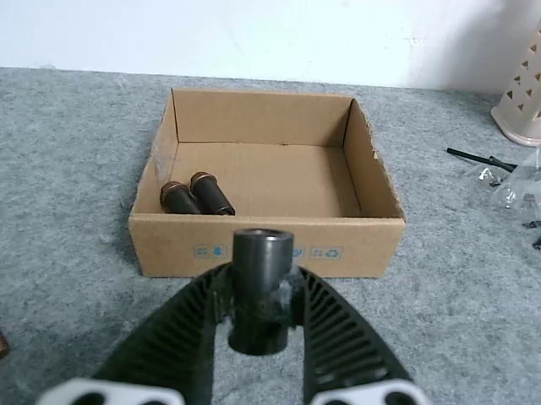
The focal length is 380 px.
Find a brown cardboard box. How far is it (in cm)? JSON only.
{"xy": [355, 250], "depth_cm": 22.3}
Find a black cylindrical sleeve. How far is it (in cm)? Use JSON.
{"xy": [263, 245], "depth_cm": 11.7}
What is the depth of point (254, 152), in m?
0.331
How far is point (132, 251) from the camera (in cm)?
24.4
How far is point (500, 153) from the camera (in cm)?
36.4
